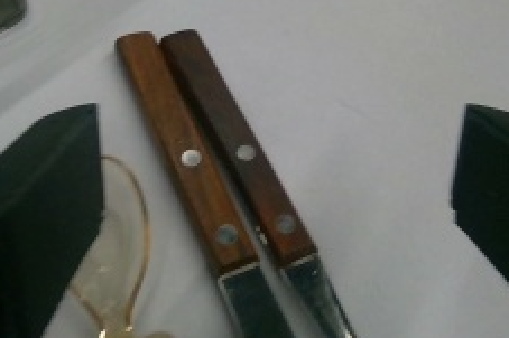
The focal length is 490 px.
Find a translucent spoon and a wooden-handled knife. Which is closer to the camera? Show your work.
Translucent spoon: pixel (108, 280), depth ≈ 13.7 cm
Wooden-handled knife: pixel (200, 83), depth ≈ 17.5 cm
Comparison: 13.7 < 17.5
Answer: translucent spoon
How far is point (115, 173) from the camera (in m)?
0.16
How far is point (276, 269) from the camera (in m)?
0.14
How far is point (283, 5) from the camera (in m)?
0.23
